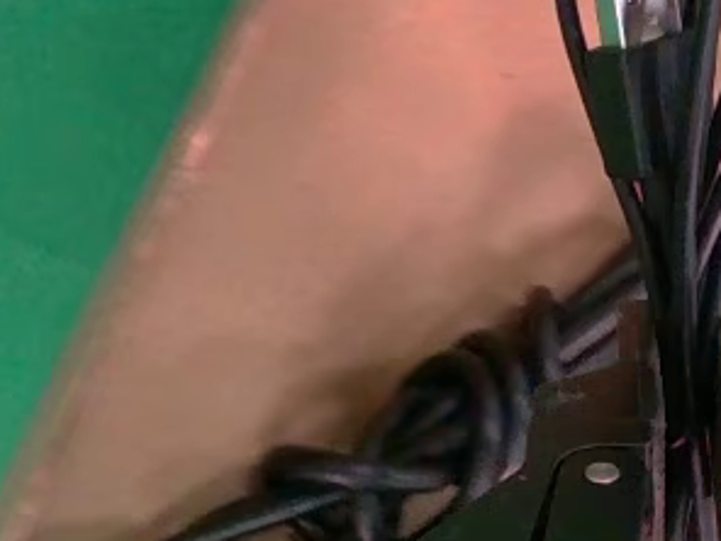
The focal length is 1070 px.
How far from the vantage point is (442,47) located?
0.263 m

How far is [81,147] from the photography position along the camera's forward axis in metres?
0.242

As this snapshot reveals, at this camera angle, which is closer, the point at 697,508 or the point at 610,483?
the point at 610,483

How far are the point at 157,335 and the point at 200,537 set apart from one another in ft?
0.148

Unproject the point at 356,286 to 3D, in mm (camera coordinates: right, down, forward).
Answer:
(0, 4, 260)

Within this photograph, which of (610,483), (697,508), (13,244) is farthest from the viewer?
(13,244)

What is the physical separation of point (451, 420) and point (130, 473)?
7.1 cm

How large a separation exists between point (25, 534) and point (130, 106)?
0.091 metres

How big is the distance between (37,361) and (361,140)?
84mm

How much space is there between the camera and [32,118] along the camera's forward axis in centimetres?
23.9

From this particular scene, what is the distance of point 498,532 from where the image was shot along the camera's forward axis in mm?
105

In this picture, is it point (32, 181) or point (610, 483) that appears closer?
point (610, 483)

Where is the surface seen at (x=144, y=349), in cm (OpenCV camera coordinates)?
(-4.4, 1.7, 24.4)

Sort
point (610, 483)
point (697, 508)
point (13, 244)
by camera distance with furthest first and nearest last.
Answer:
point (13, 244), point (697, 508), point (610, 483)

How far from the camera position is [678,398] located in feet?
0.447

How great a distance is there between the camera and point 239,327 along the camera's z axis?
25.1 cm

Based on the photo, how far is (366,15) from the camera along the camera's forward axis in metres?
0.256

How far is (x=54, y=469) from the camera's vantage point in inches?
9.37

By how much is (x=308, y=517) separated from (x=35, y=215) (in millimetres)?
87

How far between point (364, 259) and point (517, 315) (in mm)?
44

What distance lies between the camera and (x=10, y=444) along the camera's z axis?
24.2 cm

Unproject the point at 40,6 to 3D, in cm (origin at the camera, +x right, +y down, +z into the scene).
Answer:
(-6.2, -5.3, 23.8)

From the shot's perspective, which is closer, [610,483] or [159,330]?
[610,483]
